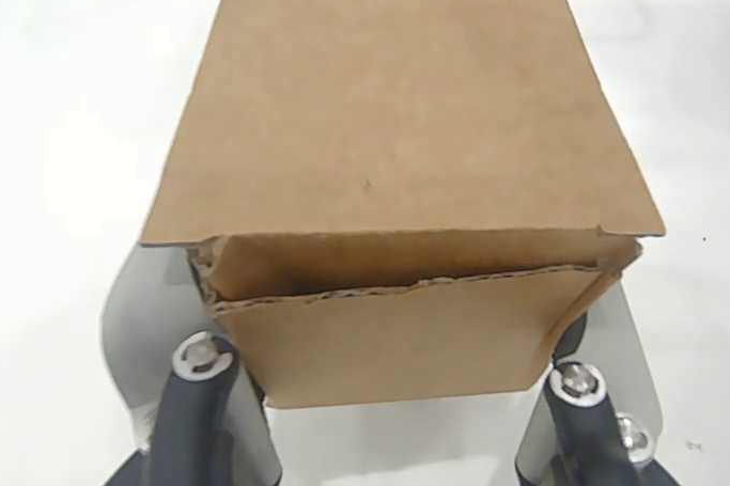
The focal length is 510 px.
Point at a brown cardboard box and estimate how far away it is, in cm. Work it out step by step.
Pixel: (399, 187)
Edge pixels: (157, 195), (645, 185)
Apparent size = √((645 − 157)² + (195 − 185)²) = 488 px
Physical size ≈ 8.3 cm
Depth = focal length × physical size / apparent size = 510 × 8.3 / 488 = 8.7 cm
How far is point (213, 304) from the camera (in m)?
0.091
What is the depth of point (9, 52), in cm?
29.3
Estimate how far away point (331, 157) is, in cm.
9.0
